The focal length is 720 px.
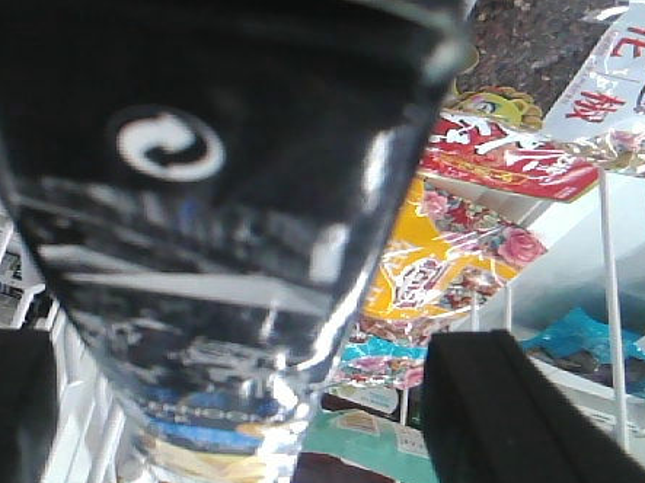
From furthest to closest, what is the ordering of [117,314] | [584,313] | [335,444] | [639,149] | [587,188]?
1. [584,313]
2. [587,188]
3. [639,149]
4. [335,444]
5. [117,314]

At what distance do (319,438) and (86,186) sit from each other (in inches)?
12.29

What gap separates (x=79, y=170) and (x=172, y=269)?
0.018 meters

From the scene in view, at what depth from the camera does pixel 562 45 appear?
361 millimetres

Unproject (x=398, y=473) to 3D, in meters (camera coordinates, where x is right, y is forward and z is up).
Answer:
(0.035, 0.358, -0.110)

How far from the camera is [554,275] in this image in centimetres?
77.4

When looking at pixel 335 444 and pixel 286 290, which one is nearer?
pixel 286 290

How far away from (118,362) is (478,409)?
4.9 cm

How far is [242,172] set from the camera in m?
0.058

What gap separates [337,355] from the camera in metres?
0.095

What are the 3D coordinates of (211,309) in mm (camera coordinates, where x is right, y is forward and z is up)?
(-13, 83, -8)

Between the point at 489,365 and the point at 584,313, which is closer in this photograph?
the point at 489,365

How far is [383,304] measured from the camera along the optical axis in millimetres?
715

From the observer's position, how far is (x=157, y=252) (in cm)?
7.2

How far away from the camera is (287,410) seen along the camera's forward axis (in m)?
0.111

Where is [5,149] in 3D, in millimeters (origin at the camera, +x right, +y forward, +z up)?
(-27, 59, 8)

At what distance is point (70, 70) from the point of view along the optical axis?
1.98 inches

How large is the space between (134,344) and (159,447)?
0.185ft

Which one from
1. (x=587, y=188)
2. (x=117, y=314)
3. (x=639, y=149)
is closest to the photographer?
(x=117, y=314)

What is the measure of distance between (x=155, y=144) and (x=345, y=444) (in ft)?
1.043

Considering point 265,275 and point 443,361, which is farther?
point 443,361

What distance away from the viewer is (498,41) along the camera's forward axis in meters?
0.362
